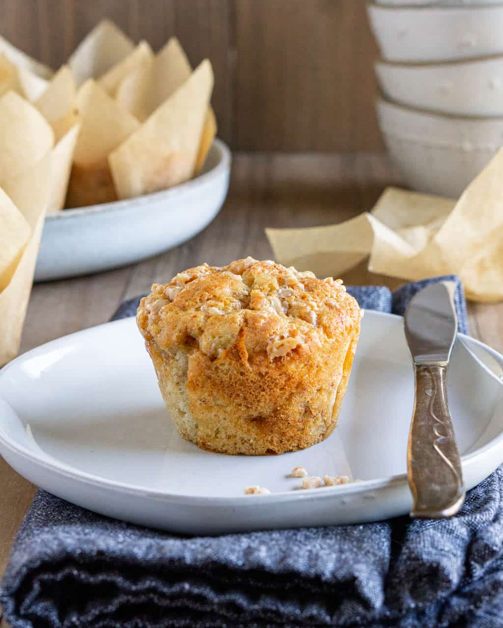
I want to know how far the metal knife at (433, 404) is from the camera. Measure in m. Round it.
Its depth is about 0.42 m.
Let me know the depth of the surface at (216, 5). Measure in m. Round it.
Estimated at 0.84 m.
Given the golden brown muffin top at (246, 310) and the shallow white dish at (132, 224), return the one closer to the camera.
That would be the golden brown muffin top.
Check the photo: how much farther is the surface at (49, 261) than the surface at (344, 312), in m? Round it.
It's 0.18 m deeper.
